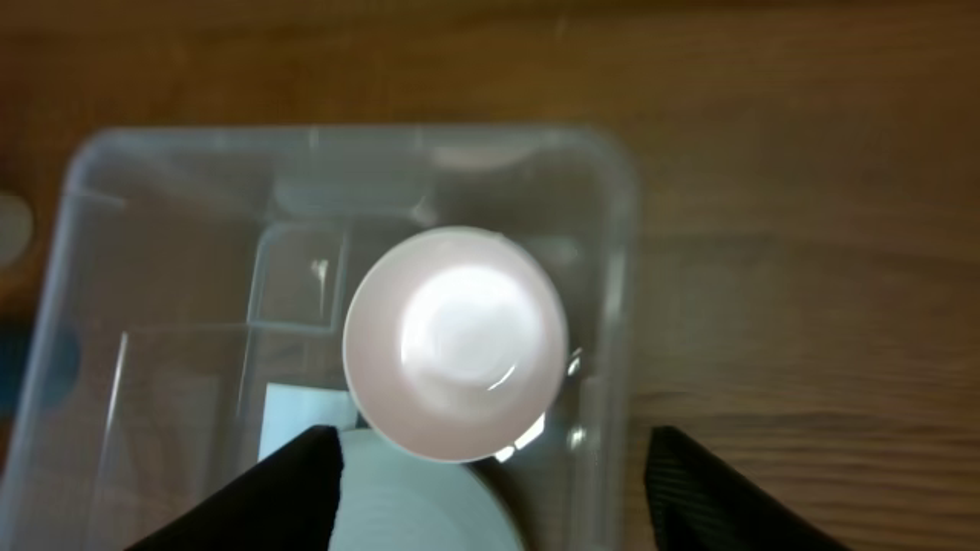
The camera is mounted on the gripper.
Query: The white bowl seen at column 454, row 329, left or right of the fingertips, and how much? Round it.
Result: 0.02m left to line up with the white bowl seen at column 454, row 329.
Query: How far in front of the tool tip does the white bowl seen at column 454, row 329 sit along the gripper's pointing direction, ignoring sideways offset? Round it.
Result: 0.17m.
